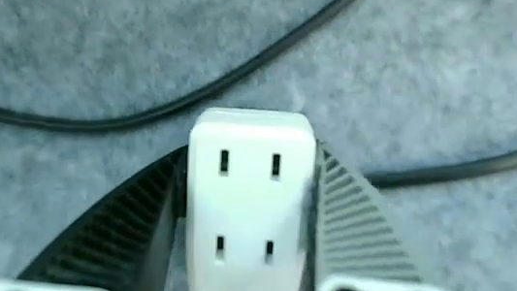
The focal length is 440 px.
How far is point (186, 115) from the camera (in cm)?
12.3
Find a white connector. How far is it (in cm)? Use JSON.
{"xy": [251, 157], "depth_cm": 10.4}
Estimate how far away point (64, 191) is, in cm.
12.8
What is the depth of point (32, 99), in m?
0.124
